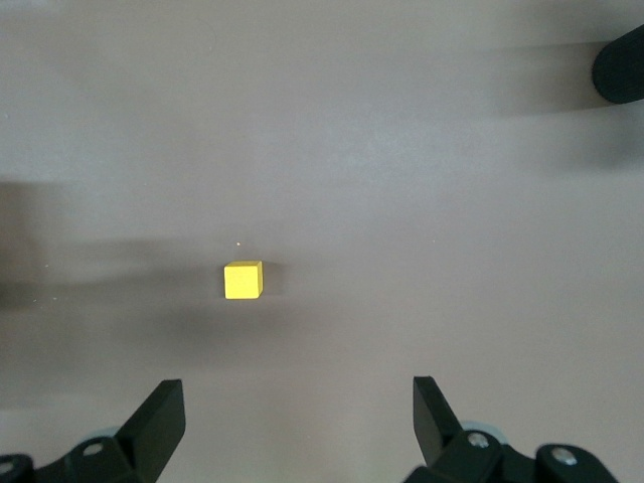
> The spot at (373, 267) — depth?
~61.9 centimeters
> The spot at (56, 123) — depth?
~59.3 centimeters
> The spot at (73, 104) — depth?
~59.0 centimeters
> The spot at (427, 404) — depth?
~13.0 centimeters
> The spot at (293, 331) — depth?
~63.1 centimeters
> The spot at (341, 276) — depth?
~62.1 centimeters
